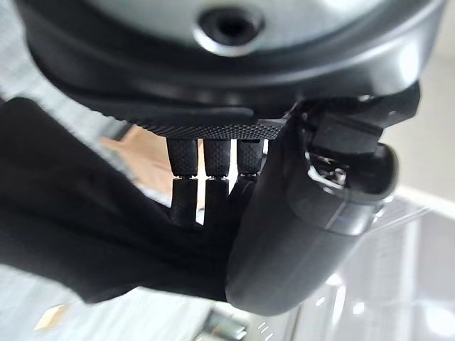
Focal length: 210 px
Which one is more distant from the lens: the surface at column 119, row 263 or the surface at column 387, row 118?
The surface at column 119, row 263.

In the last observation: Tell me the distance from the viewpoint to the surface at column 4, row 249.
~103 millimetres.

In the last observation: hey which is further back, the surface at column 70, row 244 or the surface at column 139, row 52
The surface at column 70, row 244.

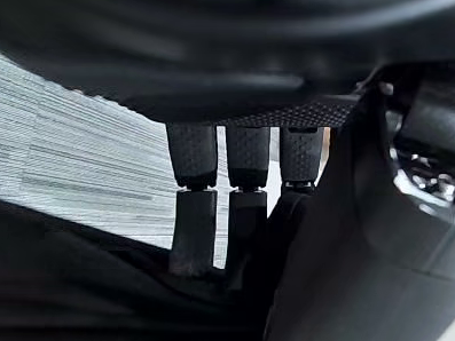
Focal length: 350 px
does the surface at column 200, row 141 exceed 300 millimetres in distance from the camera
No.

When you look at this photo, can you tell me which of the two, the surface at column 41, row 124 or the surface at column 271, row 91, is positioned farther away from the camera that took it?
The surface at column 41, row 124.

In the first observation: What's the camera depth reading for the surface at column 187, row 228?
~132 millimetres.

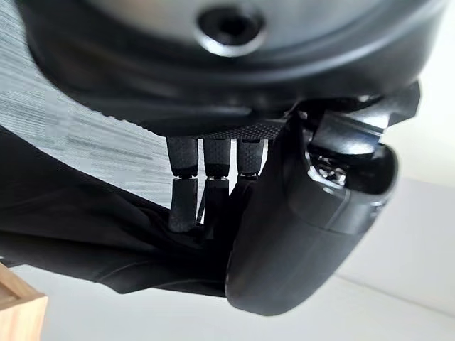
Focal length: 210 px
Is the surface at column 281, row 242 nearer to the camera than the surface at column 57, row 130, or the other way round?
The surface at column 281, row 242.

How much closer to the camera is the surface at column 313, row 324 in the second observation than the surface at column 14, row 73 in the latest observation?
496 millimetres.

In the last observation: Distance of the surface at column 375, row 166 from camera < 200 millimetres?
Yes.

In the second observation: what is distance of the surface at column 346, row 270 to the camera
~66 millimetres.

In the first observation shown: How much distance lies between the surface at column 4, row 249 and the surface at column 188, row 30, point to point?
~135 millimetres.

